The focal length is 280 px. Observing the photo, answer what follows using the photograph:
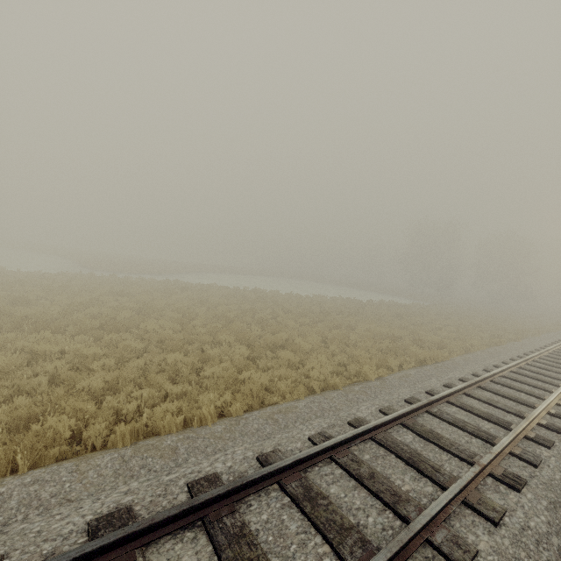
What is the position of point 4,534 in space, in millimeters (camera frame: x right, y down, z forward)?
(-2851, 2624, 2900)

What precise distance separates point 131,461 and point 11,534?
1.41 metres

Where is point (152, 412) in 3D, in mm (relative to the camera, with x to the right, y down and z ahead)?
(-2709, 2802, 5957)

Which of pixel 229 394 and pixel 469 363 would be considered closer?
pixel 229 394

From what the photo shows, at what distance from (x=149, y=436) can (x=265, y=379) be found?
3020 millimetres

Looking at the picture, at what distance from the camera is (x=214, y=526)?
3.16m

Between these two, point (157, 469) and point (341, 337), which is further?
point (341, 337)

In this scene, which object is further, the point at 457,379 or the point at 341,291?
the point at 341,291

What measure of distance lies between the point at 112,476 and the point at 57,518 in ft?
2.67

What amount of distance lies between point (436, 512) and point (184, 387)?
18.5ft

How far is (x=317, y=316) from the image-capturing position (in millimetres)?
17359

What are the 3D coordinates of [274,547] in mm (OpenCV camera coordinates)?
(-62, 2918, 3066)

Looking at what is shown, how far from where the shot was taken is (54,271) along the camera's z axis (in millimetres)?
26906

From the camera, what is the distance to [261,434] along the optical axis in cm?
522

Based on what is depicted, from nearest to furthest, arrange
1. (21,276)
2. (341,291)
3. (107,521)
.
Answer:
(107,521), (21,276), (341,291)

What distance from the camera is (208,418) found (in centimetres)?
534

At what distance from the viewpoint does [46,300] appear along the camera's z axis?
14.7m

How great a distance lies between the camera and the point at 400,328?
17375mm

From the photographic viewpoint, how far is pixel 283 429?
215 inches

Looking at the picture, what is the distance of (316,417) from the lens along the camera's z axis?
19.7ft

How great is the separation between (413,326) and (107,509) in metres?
18.9

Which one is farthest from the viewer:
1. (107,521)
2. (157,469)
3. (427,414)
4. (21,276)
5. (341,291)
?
(341,291)
